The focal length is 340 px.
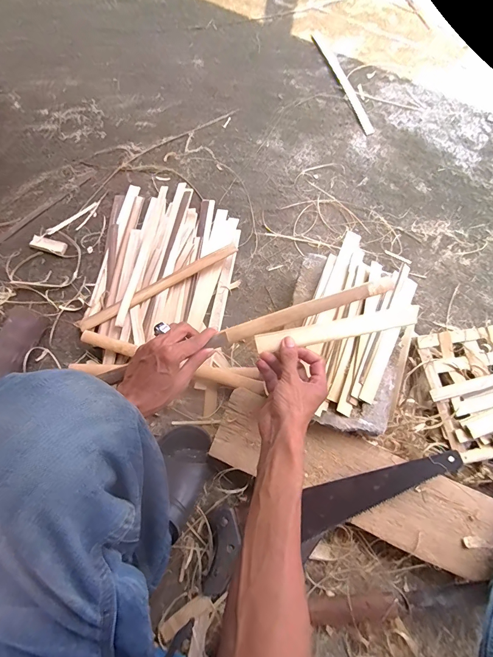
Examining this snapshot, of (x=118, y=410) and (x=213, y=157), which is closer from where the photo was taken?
(x=118, y=410)

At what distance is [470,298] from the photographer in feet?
2.26

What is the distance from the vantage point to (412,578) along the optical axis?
1.824ft

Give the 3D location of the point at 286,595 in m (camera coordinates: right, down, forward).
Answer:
(0.035, 0.230, 0.293)

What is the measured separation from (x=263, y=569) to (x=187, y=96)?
951mm

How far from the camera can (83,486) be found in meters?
0.19

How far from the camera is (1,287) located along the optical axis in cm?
68.7

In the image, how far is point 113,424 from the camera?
0.22 m

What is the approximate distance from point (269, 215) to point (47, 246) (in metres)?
0.48

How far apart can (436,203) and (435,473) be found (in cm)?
56.1

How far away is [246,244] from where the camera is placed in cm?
72.3

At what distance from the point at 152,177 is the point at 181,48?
15.05 inches

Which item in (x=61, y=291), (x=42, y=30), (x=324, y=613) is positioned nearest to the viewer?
(x=324, y=613)

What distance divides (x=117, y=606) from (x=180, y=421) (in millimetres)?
374

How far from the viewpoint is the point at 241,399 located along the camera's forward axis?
578 mm

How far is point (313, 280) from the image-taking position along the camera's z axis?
0.60 m

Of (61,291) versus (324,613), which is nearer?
(324,613)

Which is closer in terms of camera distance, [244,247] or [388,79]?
[244,247]

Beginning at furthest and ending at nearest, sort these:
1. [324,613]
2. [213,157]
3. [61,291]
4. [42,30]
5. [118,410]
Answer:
[42,30], [213,157], [61,291], [324,613], [118,410]

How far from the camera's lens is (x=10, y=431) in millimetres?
185

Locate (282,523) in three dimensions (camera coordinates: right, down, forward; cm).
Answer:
(3.5, 19.0, 33.1)

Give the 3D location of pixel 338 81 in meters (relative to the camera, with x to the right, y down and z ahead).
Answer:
(0.226, -0.608, 0.834)

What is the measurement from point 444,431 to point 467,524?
0.14 meters
